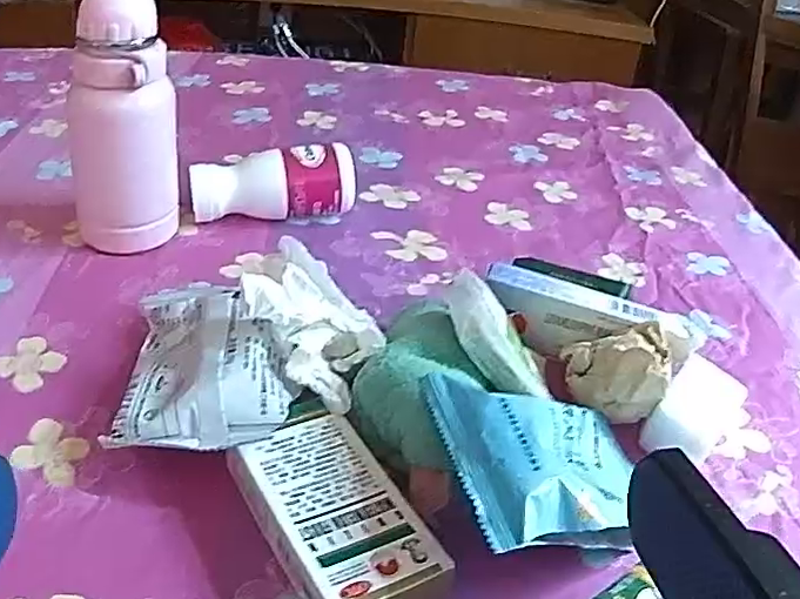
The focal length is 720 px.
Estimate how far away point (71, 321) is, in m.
0.391
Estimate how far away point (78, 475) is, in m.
0.298
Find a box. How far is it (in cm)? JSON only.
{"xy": [361, 557], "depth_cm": 24.4}
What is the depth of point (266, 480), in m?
0.273
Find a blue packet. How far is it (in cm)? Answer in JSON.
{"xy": [543, 471], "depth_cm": 23.5}
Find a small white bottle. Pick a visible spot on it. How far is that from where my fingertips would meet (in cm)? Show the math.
Where the fingertips would meet: pixel (315, 436), depth: about 13.1 cm
Small white bottle: pixel (302, 180), depth: about 47.4 cm
Ahead = object depth - fingertip depth = 47.4 - 13.1 = 34.3 cm
Right of the fingertips: about -0.9 cm
Down from the fingertips: about -8.0 cm
Distance = sqrt(ahead^2 + right^2 + down^2) = sqrt(34.3^2 + (-0.9)^2 + (-8.0)^2) = 35.2 cm
